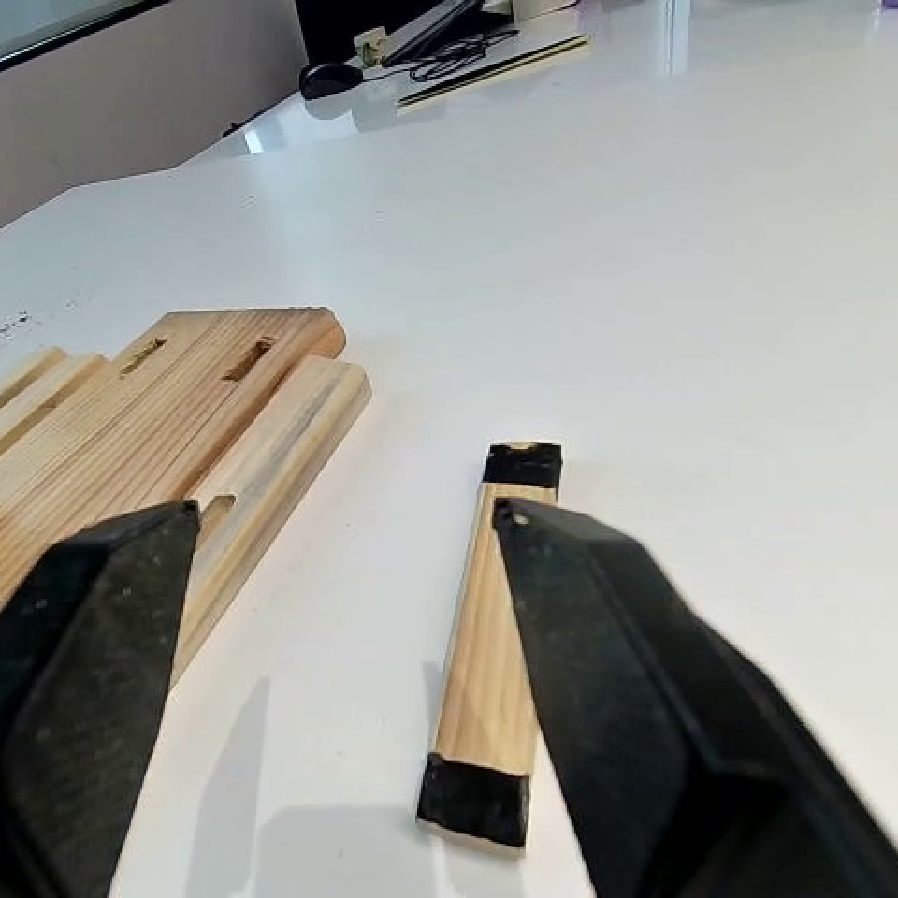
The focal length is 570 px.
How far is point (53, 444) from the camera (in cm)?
27.7
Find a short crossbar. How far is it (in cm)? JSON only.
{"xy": [500, 637], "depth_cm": 15.1}
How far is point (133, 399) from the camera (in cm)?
28.3
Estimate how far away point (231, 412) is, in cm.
24.6
